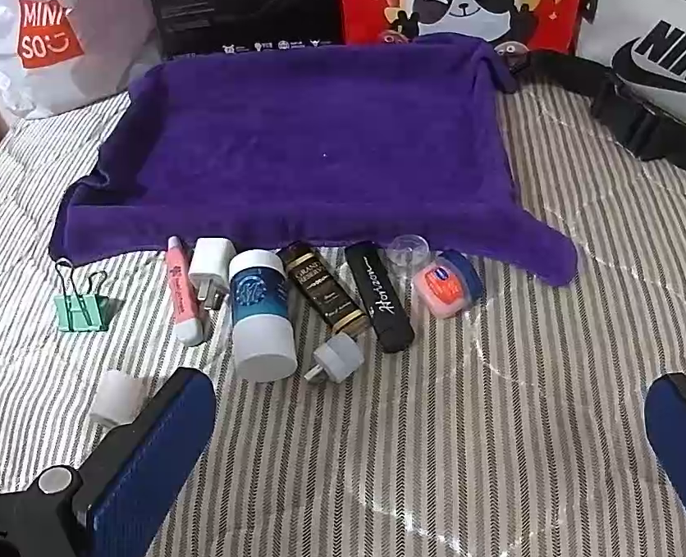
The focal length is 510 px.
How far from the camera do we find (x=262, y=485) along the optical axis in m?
0.260

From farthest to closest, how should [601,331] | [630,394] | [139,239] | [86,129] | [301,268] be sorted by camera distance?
[86,129] → [139,239] → [301,268] → [601,331] → [630,394]

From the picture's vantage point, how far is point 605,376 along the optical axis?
0.264m

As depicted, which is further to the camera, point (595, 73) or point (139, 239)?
point (595, 73)

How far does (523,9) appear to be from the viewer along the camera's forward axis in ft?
1.301

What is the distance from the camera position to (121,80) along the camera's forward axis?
0.507 meters

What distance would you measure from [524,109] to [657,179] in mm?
136

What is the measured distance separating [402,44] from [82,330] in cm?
36.3

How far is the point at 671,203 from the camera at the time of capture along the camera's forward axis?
12.94 inches

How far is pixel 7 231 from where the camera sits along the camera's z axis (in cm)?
41.5

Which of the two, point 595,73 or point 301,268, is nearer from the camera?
point 301,268

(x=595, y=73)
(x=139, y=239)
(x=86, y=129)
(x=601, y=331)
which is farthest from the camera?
(x=86, y=129)

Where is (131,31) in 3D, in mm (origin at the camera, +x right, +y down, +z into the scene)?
(-245, -260, 474)

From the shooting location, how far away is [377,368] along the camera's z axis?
29.4 centimetres

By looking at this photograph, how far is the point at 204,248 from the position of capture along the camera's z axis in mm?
332

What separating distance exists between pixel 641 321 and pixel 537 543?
0.155 m

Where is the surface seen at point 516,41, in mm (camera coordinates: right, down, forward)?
(162, -228, 424)

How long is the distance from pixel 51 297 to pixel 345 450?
0.267 meters

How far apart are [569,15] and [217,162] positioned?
1.153 ft

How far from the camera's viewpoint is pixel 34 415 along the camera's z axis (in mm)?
300

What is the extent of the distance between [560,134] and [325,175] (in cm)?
20.3

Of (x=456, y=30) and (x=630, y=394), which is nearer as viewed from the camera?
(x=630, y=394)

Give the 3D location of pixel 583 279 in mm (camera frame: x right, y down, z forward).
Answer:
(156, 3, 304)
